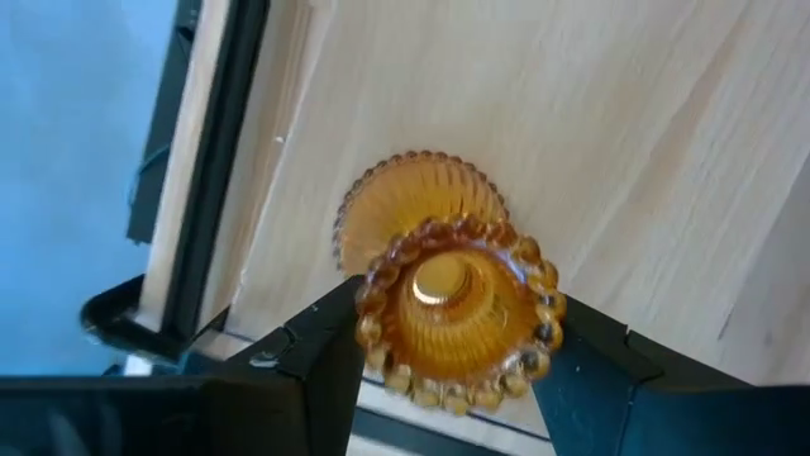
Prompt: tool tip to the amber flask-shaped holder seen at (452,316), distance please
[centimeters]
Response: 2.2 centimeters.

